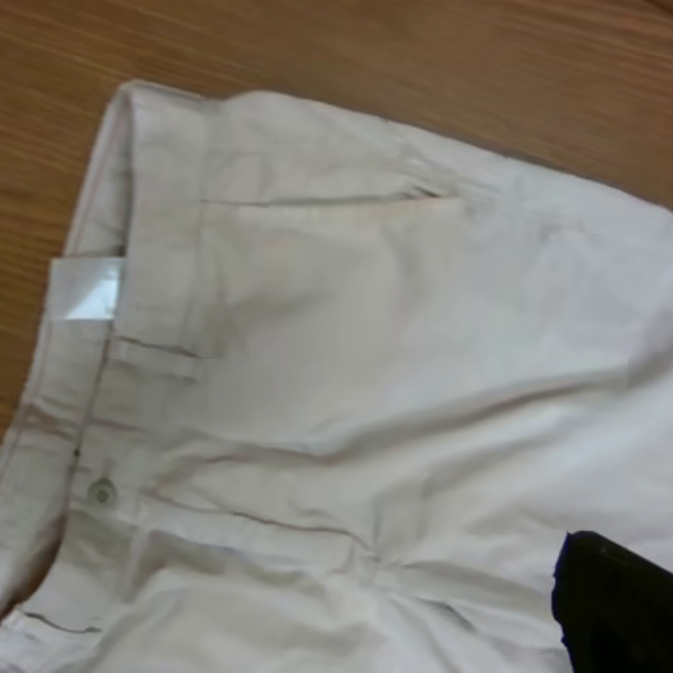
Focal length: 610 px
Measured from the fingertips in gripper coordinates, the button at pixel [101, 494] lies 10.3cm to the left, 17.5cm down and 21.8cm forward.
